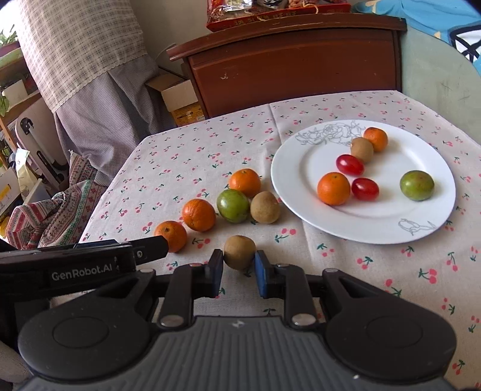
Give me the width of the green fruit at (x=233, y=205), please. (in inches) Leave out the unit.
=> 1.2
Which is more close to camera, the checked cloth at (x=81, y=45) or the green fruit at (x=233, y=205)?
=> green fruit
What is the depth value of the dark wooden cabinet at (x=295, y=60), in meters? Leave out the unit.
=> 0.356
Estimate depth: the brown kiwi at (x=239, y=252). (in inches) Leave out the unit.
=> 5.6
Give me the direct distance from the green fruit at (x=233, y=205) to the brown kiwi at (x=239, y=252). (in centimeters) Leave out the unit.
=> 6.3
